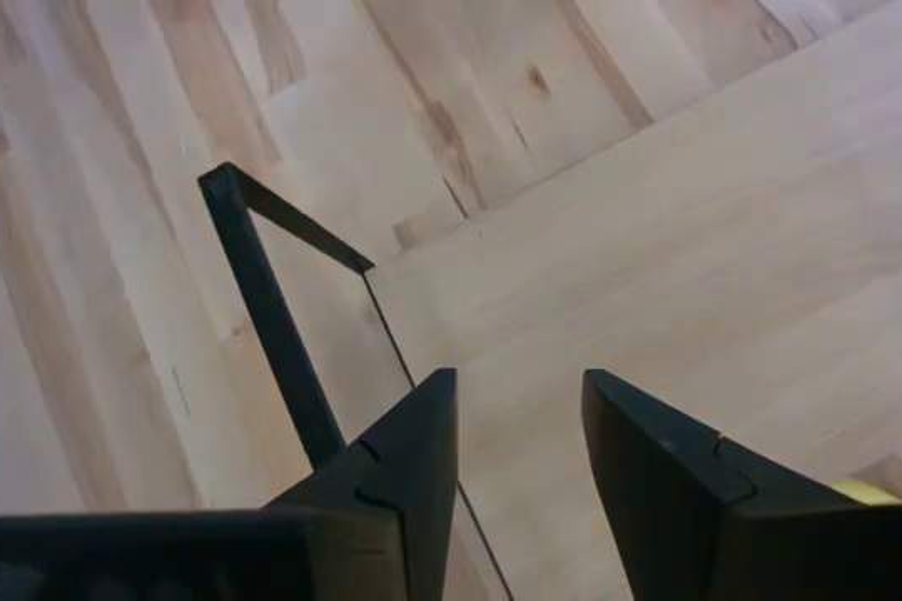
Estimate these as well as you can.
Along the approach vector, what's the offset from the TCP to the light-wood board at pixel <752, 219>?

Looking down the gripper's axis, the fingertips are behind the light-wood board at pixel <752, 219> by 0.179 metres.

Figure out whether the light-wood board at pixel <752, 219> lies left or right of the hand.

The light-wood board at pixel <752, 219> is positioned to the gripper's right.

